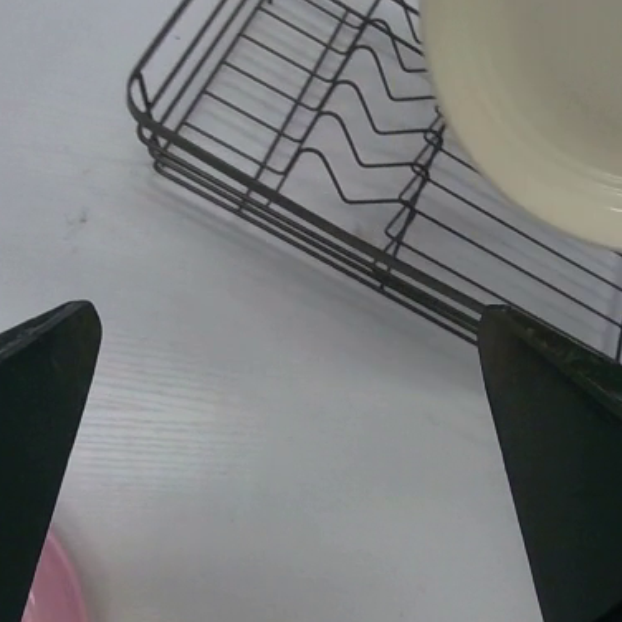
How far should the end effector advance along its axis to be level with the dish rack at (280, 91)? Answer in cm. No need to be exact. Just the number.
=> 31
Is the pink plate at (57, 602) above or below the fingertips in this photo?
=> below
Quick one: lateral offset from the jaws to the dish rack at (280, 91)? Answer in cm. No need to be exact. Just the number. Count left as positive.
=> 2
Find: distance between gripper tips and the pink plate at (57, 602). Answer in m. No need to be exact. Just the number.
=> 0.28
